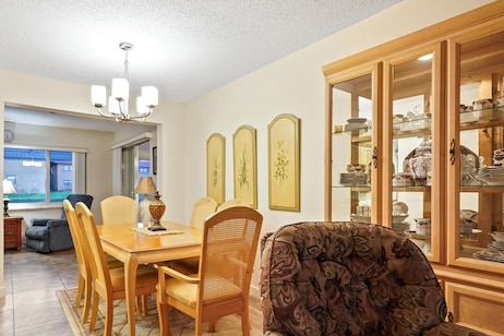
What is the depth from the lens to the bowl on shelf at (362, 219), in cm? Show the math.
Edge pixels: (350, 217), (371, 220)
Physical span parallel to the image plane ≈ 13.9 cm
Span in pixels = √((371 - 350)² + (220 - 217)²) = 21 px
Focal length ≈ 310 px
Distance = focal length × physical span / span in pixels = 310 × 13.9 / 21 = 205.2 cm
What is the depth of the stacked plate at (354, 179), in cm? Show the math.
Edge pixels: (339, 179), (368, 179)
Physical span parallel to the image plane ≈ 19.9 cm
Span in pixels = 368 - 339 = 29 px
Distance = focal length × physical span / span in pixels = 310 × 19.9 / 29 = 212.7 cm
